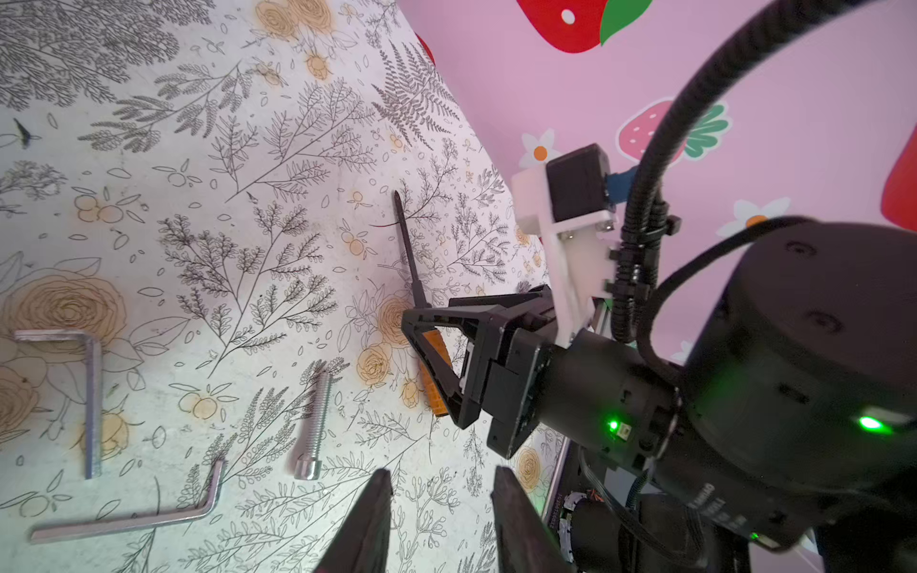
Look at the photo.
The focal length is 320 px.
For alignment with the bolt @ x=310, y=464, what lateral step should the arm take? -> 8.0 centimetres to the left, approximately.
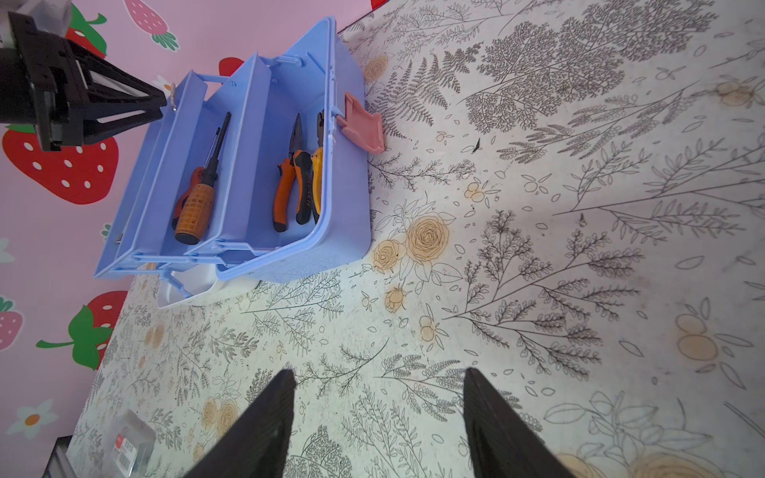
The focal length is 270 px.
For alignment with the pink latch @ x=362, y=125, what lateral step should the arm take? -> 1.3 centimetres to the left, approximately.
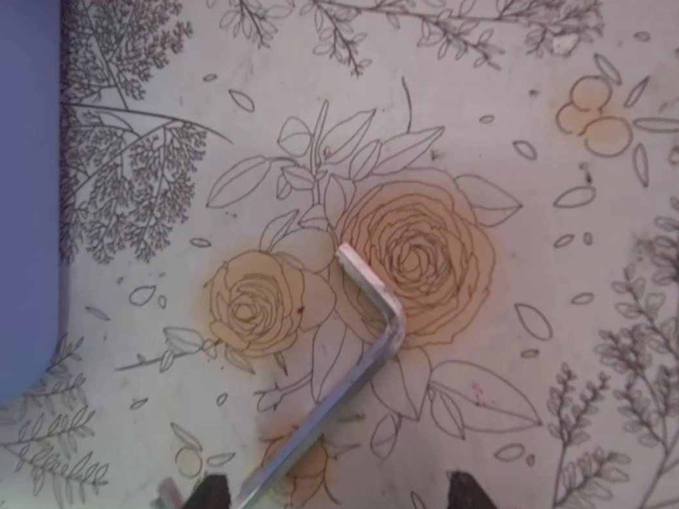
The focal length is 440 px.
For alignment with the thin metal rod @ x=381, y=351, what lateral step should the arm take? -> 1.2 centimetres to the right, approximately.
